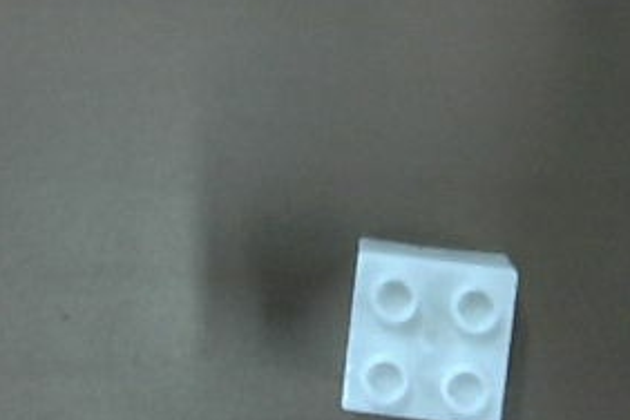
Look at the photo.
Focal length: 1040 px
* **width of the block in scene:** 31 millimetres
